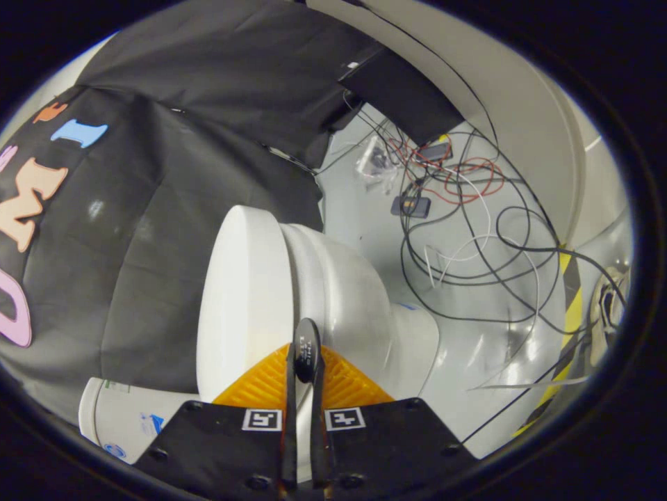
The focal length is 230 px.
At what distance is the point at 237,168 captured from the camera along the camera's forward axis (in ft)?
2.73

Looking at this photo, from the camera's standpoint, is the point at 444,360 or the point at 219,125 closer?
the point at 444,360

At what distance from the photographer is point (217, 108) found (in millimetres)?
737

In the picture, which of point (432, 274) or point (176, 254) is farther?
point (176, 254)

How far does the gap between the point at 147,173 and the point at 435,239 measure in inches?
37.13

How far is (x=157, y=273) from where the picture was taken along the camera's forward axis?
54.2cm

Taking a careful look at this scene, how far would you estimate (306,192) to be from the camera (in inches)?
44.25

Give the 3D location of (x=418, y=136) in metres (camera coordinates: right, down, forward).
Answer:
(0.271, -0.399, 0.579)

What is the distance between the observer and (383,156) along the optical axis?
76.0 centimetres

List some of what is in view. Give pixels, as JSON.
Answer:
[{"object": "white cylinder-shaped container", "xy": [124, 417]}]

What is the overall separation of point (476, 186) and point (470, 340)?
38.3cm

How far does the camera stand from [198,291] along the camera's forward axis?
0.63 meters

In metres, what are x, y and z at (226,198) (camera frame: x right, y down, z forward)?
(-0.400, -0.232, 0.780)

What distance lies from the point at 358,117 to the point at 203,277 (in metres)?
1.17

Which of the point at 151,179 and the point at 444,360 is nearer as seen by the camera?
the point at 444,360

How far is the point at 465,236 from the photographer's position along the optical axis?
43.8 cm

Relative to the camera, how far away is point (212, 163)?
2.477 ft
